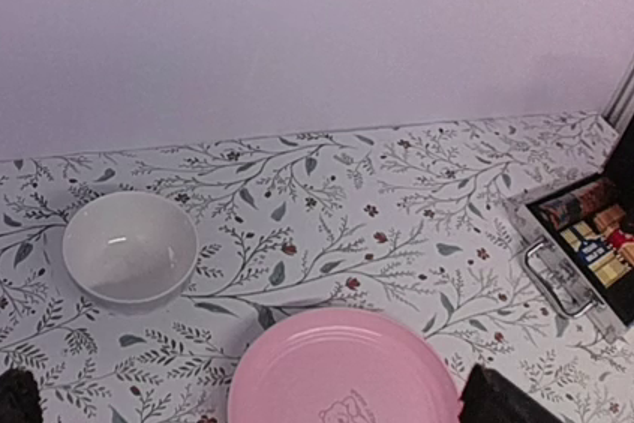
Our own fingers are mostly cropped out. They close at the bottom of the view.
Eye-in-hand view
> Q: lateral offset of the white bowl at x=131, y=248 from the end effector's fingertips. A rough figure will do.
left by 110 millimeters
> Approach-axis distance from fingertips to the white bowl, please. A rough figure will do.
307 millimeters
